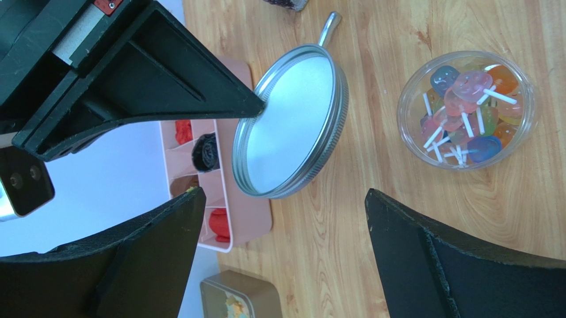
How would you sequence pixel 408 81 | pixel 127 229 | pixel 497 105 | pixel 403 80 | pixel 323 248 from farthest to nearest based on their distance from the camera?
pixel 323 248 > pixel 403 80 > pixel 408 81 > pixel 497 105 > pixel 127 229

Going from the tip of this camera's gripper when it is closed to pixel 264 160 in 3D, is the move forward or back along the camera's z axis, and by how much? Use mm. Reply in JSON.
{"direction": "forward", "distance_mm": 20}

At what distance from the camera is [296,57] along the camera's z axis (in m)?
0.16

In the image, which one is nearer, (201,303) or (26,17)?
(26,17)

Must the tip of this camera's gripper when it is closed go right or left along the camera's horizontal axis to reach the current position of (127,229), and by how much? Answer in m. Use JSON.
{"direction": "left", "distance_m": 0.049}

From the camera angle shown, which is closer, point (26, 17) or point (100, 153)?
point (26, 17)

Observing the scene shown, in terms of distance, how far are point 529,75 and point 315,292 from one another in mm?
348

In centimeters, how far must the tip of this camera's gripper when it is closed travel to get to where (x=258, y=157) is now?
3.6

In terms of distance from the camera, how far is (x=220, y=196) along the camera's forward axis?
51.8cm

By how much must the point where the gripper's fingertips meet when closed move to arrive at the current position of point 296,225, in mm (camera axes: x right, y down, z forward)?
(15, 75, 275)

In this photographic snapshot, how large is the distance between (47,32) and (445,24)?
0.28m

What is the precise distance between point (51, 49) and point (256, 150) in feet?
0.36

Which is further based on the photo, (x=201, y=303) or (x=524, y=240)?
(x=201, y=303)

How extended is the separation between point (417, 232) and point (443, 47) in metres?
0.23

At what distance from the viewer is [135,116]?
0.510 ft

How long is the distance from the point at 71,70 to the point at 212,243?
0.38 m

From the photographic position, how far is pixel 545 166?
0.21 m

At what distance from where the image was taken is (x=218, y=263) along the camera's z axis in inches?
24.87

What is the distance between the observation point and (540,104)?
209 millimetres

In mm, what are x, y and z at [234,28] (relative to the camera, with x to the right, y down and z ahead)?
(-93, -233, 500)

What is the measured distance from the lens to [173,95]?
16.3 cm

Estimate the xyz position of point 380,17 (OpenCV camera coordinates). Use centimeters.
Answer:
(9.6, -15.0, 29.6)

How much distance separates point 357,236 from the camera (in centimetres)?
34.3

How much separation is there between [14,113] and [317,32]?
314 mm

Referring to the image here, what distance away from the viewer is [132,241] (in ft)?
0.26

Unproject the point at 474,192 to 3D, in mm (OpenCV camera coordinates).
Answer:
(162, 27, 246)

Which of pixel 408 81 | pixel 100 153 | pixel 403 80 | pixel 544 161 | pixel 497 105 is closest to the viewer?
pixel 497 105
